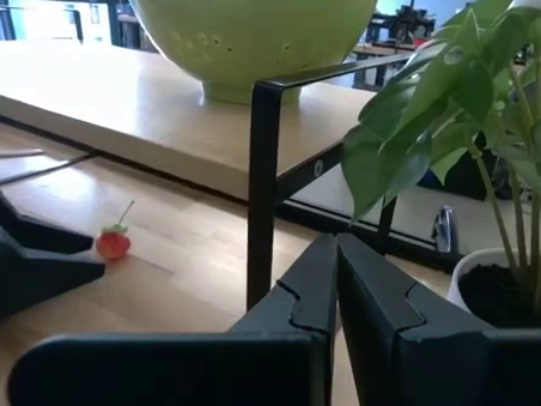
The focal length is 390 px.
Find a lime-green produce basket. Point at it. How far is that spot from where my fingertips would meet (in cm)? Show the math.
Where the fingertips would meet: at (341, 256), depth: about 10.9 cm
Lime-green produce basket: at (245, 29), depth: about 18.2 cm
Ahead = object depth - fingertip depth = 18.2 - 10.9 = 7.3 cm
Right of the fingertips: about -3.8 cm
Down from the fingertips: about -9.4 cm
Straight-line distance = sqrt(ahead^2 + right^2 + down^2) = sqrt(7.3^2 + (-3.8)^2 + (-9.4)^2) = 12.5 cm
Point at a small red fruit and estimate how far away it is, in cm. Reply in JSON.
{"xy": [111, 243], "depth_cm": 32.2}
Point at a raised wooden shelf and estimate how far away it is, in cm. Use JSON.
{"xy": [83, 95], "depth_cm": 22.9}
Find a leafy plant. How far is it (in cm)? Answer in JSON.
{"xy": [530, 107], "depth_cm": 16.9}
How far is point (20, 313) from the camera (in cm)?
26.3
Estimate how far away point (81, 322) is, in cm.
25.9
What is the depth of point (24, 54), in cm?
35.0
